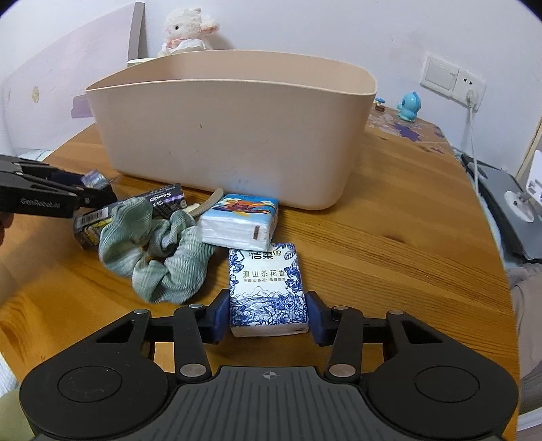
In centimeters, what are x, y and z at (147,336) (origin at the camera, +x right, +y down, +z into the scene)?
(-4.2, 3.3, 7.4)

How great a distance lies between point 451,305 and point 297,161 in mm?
177

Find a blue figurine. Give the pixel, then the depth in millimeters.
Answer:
(410, 107), 435 millimeters

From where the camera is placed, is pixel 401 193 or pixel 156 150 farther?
pixel 401 193

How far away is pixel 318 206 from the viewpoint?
21.9 centimetres

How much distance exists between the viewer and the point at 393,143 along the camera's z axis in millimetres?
363

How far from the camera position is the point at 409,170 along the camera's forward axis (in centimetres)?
30.8

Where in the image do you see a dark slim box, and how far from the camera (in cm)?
[163, 200], 20.3 cm

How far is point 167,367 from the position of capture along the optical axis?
133 mm

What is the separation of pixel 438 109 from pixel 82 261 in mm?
731

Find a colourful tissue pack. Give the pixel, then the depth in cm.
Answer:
[241, 221], 16.2 cm

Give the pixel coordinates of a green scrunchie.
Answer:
(159, 258)

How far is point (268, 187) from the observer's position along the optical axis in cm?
20.9

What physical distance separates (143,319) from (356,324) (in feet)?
0.254

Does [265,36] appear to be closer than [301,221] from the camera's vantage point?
No

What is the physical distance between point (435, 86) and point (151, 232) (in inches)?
25.62

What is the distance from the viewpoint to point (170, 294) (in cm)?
15.8

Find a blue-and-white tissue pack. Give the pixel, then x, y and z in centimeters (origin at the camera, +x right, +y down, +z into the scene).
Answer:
(266, 282), at (-0.2, 2.5, 14.2)

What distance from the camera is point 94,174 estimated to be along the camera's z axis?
0.215 metres

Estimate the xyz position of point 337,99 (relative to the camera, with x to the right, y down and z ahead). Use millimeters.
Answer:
(42, -87, 139)

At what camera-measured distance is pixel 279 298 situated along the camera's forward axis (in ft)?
0.443

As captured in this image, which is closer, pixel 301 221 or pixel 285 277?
pixel 285 277
